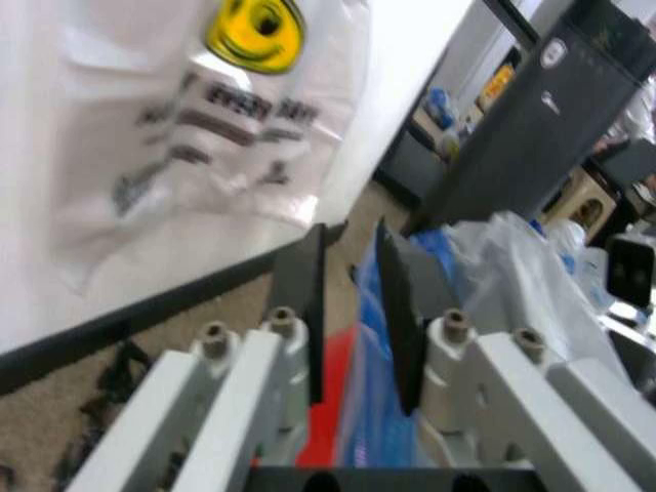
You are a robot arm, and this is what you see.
The surface at x=401, y=161 sits 1.343 metres from the camera.
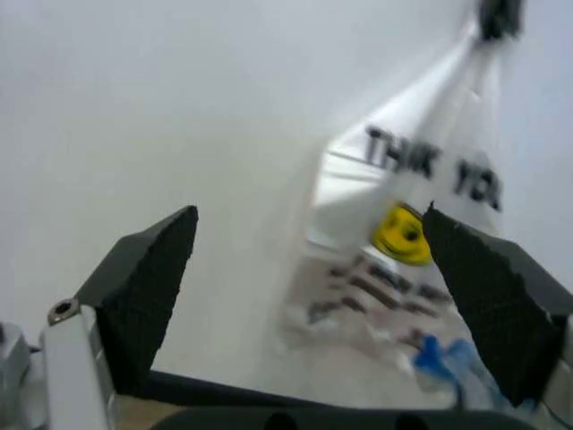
The surface at x=80, y=37 sits 0.298 metres from the camera.
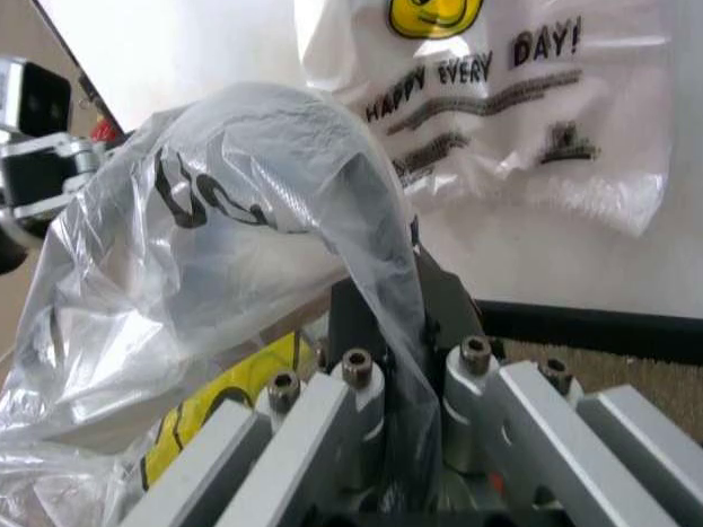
The surface at x=477, y=181 sits 0.391 metres from the camera.
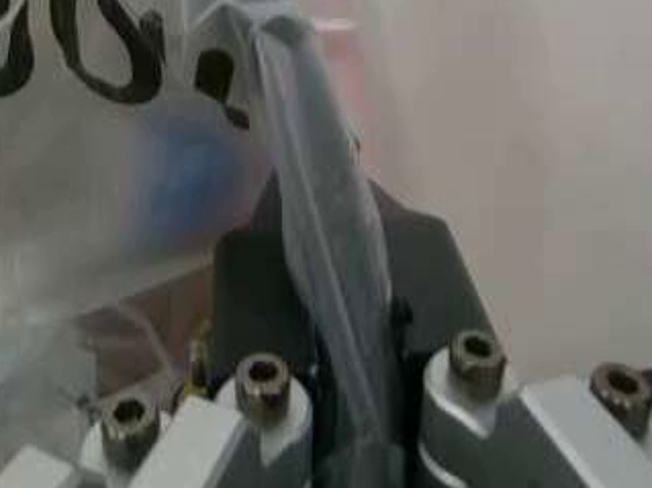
The surface at x=518, y=121 sits 0.393 metres from the camera.
